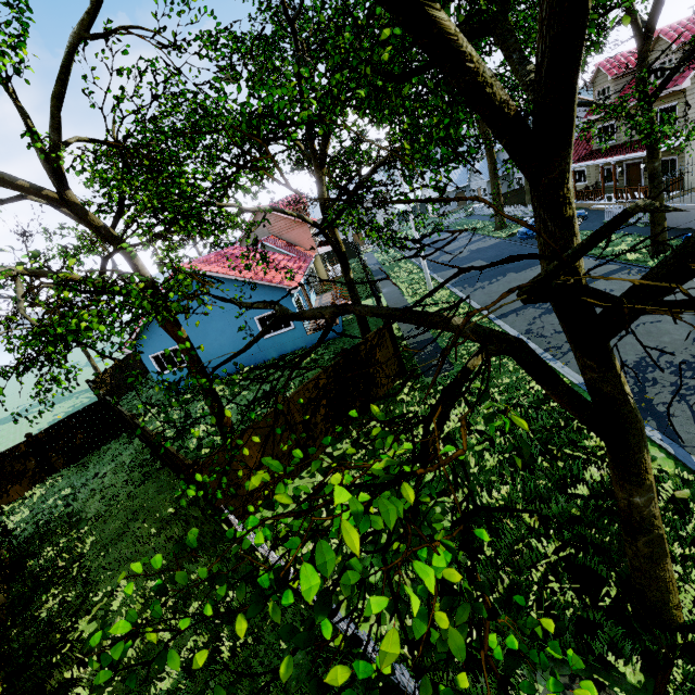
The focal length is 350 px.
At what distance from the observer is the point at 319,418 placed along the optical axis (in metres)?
11.3

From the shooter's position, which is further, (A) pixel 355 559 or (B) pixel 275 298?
(B) pixel 275 298

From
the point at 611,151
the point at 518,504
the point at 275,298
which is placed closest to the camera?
the point at 518,504

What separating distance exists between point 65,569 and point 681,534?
51.0ft

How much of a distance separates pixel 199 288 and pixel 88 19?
6.52 metres

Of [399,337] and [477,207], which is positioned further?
[477,207]

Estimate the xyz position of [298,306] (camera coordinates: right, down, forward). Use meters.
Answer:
(-3.01, -2.48, 21.16)

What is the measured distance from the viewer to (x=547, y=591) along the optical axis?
5.87 metres

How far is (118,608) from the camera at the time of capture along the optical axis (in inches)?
332

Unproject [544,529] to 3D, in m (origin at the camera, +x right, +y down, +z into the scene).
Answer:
(3.88, 3.58, 6.83)

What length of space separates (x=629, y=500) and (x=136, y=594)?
10.7m

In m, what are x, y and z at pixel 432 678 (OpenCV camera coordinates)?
(1.31, 5.07, 5.33)

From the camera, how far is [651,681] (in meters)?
4.74

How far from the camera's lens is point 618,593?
18.8 feet

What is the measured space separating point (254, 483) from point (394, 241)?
11.3 meters

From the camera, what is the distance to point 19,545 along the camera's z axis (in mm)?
12352

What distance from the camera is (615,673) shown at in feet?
15.9

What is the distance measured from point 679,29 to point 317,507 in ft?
105

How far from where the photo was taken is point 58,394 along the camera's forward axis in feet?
117

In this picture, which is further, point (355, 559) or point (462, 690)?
point (462, 690)

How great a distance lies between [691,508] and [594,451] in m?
1.88

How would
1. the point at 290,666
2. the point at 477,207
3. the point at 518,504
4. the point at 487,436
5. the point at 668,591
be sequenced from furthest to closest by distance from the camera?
the point at 477,207
the point at 487,436
the point at 518,504
the point at 668,591
the point at 290,666

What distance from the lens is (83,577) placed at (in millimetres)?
10078
